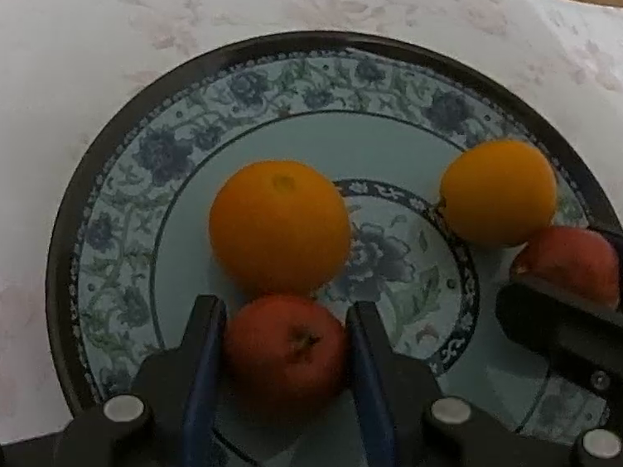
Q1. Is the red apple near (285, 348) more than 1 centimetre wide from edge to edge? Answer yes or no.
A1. Yes.

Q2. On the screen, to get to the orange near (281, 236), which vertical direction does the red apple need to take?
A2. Up.

